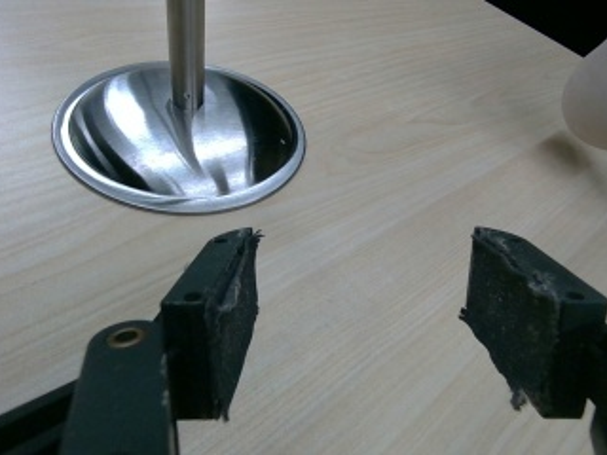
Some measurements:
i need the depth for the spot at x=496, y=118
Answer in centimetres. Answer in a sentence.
From the viewpoint of this photo, the spot at x=496, y=118 is 35.6 centimetres away.
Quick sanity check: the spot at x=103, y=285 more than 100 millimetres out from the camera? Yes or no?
Yes.
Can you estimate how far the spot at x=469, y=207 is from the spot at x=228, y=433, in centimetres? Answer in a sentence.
The real-world distance between the spot at x=228, y=433 and the spot at x=469, y=207 is approximately 20.0 centimetres.
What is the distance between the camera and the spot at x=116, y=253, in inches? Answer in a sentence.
The camera is separated from the spot at x=116, y=253 by 7.6 inches.
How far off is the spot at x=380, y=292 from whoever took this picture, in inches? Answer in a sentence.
From where the picture was taken, the spot at x=380, y=292 is about 8.2 inches away.
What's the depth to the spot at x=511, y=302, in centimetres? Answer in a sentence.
From the lens, the spot at x=511, y=302 is about 8.0 centimetres away.
